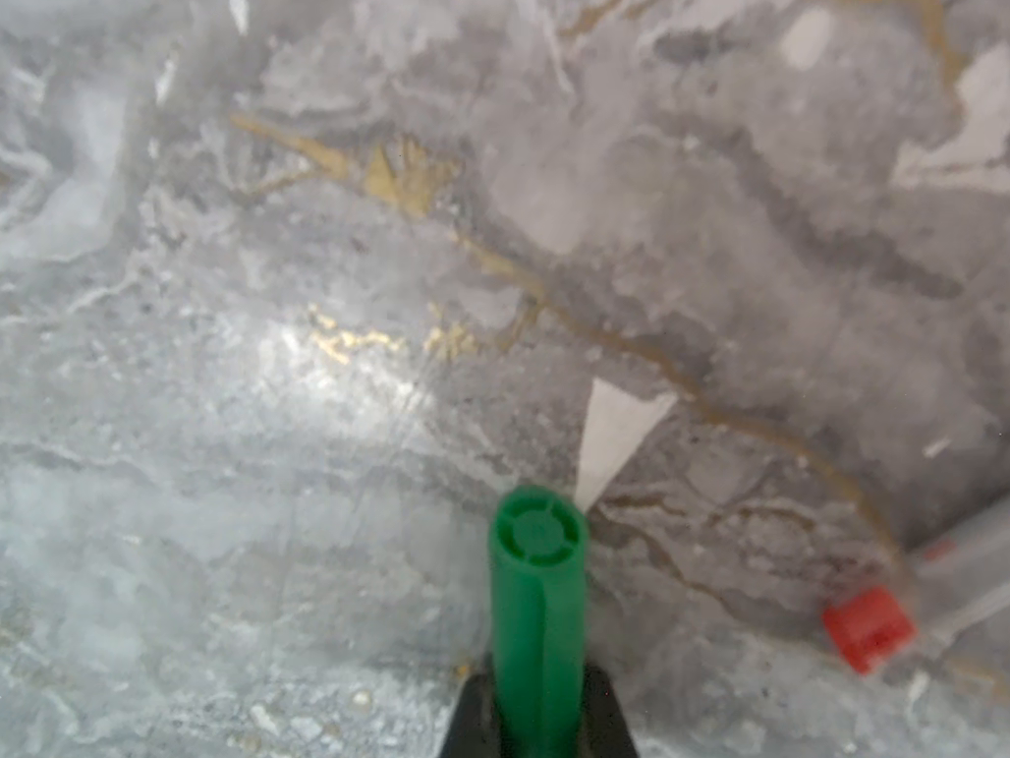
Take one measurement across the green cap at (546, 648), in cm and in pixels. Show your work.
True span ≈ 1.1 cm
Opposite edges: (493, 648), (584, 648)
Apparent span = 584 - 493 = 91 px
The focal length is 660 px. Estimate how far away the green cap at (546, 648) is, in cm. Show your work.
Distance from the camera = focal length · true span / apparent span = 660 · 1.1 / 91 = 8.0 cm
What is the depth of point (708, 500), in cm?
8.3
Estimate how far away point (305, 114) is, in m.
0.073
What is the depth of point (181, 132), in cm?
7.5
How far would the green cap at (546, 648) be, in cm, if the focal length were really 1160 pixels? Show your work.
Distance from the camera = focal length · true span / apparent span = 1160 · 1.1 / 91 = 14.0 cm
